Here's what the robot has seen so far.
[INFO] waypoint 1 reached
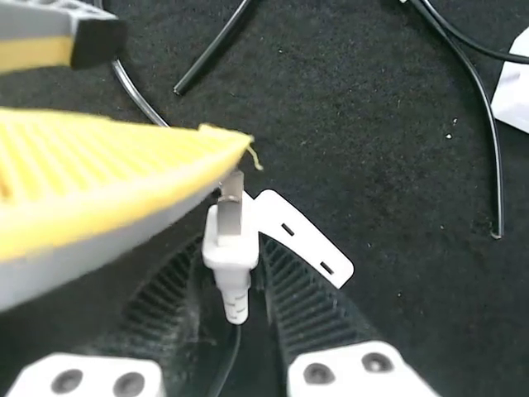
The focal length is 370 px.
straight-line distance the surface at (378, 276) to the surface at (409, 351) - 1.4in
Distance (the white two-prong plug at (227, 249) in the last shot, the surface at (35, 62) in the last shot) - 2.7in
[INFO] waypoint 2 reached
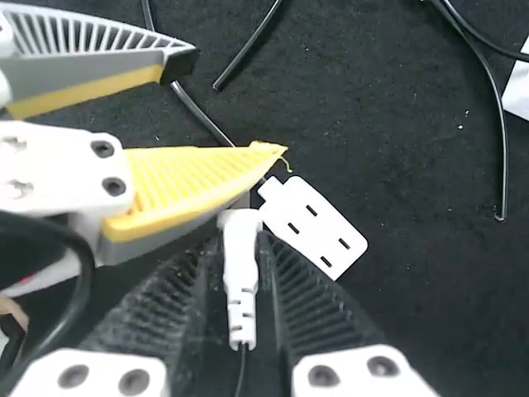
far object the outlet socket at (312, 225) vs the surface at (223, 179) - the outlet socket at (312, 225)
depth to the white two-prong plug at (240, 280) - 4.5in
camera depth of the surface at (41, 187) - 2.9in
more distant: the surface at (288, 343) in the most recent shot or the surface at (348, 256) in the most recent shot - the surface at (348, 256) in the most recent shot
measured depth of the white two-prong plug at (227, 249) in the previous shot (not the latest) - 4.1in
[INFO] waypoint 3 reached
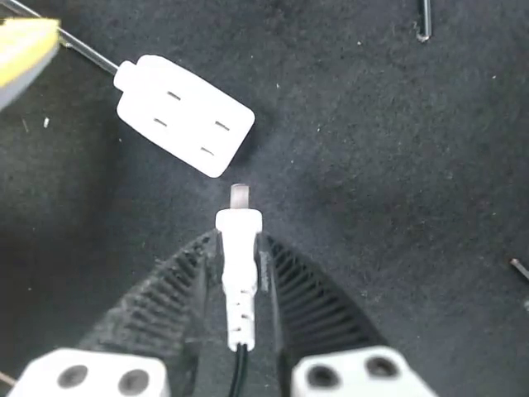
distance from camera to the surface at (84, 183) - 6.9in
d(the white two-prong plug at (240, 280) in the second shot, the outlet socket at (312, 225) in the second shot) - 2.7in
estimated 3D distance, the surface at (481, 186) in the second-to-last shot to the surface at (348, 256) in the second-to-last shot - 3.3in
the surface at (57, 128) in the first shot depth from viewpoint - 2.4in
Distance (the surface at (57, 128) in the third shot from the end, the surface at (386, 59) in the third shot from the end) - 6.5in
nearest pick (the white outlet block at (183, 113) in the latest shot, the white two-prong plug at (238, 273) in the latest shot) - the white two-prong plug
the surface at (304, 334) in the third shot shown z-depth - 3.3in
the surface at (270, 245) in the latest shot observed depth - 4.7in
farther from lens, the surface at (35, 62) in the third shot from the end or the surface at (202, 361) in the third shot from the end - the surface at (202, 361) in the third shot from the end
